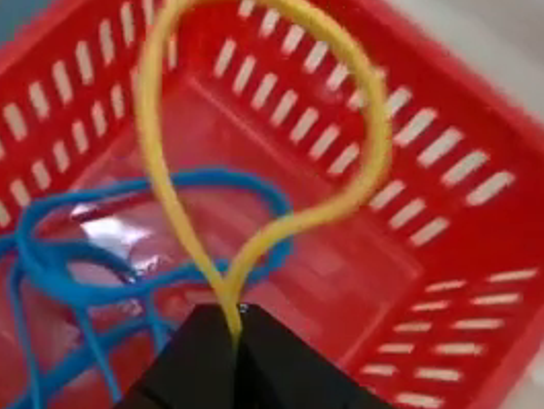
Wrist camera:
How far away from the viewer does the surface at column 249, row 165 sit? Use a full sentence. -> The estimated depth of the surface at column 249, row 165 from the camera is 19.1 centimeters.
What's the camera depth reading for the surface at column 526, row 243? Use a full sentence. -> The distance from the camera to the surface at column 526, row 243 is 15.9 centimeters.
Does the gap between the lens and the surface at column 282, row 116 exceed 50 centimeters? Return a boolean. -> false
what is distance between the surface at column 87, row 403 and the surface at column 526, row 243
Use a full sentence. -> The surface at column 87, row 403 and the surface at column 526, row 243 are 11.0 centimeters apart.
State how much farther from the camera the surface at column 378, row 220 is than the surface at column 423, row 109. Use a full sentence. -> Behind the surface at column 423, row 109, at a greater camera distance, sits the surface at column 378, row 220, by 2.8 centimeters.
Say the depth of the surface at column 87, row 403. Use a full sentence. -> The surface at column 87, row 403 is at a depth of 16.1 centimeters.
